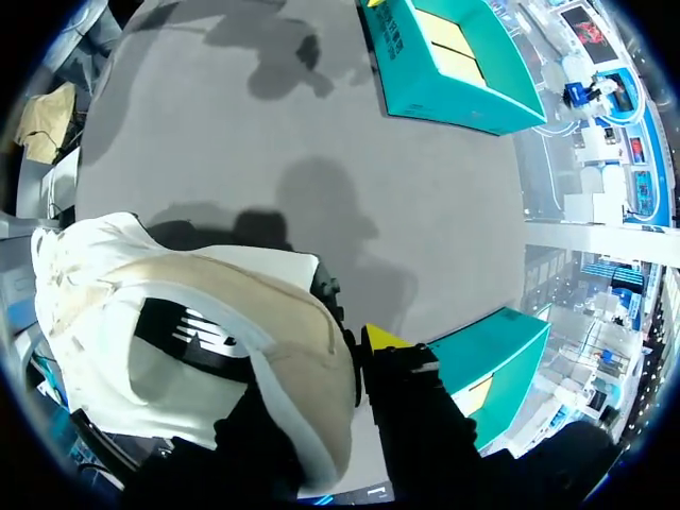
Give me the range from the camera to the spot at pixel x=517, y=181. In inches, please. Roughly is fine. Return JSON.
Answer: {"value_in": 16}
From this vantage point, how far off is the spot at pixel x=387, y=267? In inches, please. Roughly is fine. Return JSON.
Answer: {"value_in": 13}
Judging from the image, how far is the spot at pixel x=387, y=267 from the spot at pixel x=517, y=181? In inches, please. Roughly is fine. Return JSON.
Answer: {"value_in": 16}
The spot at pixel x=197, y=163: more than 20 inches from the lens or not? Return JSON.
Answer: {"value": false}
